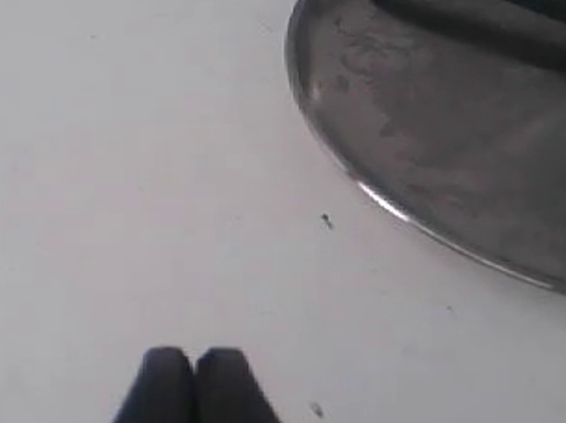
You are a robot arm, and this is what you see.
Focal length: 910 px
The plate at (407, 138) and the surface at (275, 249): distance in inches? Round it.
3 inches

Depth order question: does the surface at (529, 373) come after the plate at (407, 138) going away from the camera? Reply YES or NO.
NO

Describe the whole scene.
A round, grey metallic object with a shiny rim sits on a white surface at the upper right, partly cut off by the frame, with something dark at the top corner. A few small dark specks are scattered on the surface. Two dark gripper fingertips show at the bottom edge.

Along the viewing direction, how far away is the surface at (268, 206) in inches? Round it.
12 inches

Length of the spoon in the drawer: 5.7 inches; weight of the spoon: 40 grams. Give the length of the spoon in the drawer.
The spoon in the drawer is 5.7 inches long.

depth of the surface at (448, 184)
In inches, please. Round it.
12 inches

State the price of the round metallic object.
Can't tell from the photo.

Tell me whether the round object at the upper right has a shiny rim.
Yes, it does.

